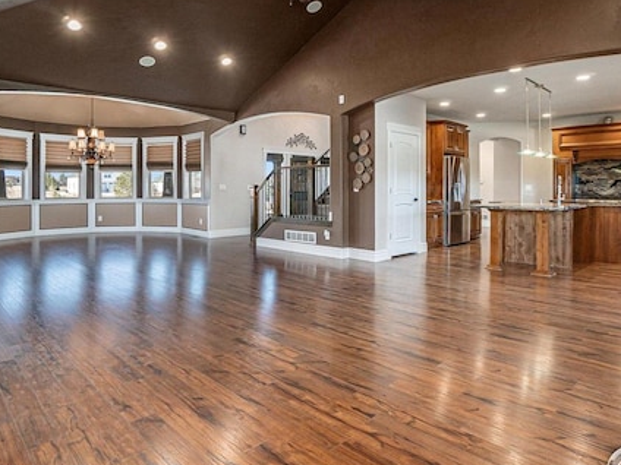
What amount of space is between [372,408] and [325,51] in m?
6.27

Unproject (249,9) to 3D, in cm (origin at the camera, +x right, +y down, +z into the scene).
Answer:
(-85, -314, 636)

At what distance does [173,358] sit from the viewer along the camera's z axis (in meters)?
3.01

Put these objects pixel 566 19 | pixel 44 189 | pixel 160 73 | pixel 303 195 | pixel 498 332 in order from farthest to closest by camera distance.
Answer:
1. pixel 44 189
2. pixel 303 195
3. pixel 160 73
4. pixel 566 19
5. pixel 498 332

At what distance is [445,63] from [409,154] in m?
2.31

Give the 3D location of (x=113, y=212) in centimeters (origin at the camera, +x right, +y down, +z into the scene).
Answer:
(-495, -52, 1173)

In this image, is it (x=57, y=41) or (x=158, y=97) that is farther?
(x=158, y=97)

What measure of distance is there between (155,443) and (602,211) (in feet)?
23.3

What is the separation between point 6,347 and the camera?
10.6ft

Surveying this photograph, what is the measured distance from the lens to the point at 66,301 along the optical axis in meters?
4.54

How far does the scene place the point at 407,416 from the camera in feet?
7.34

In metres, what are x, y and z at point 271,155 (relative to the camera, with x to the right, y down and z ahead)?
(-0.98, -1.96, 11.61)

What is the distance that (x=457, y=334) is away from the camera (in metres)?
3.47

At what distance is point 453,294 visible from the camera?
15.7 ft

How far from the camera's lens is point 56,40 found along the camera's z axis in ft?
20.0

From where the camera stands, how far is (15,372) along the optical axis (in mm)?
2794

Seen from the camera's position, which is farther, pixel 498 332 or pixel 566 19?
pixel 566 19

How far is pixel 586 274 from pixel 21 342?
6129mm

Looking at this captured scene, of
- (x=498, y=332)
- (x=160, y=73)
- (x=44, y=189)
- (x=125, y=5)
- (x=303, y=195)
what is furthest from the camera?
(x=44, y=189)

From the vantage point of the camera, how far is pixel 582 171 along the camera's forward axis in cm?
930

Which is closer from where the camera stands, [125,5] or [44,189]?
[125,5]

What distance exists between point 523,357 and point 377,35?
507 centimetres

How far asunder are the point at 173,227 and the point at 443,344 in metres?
9.52
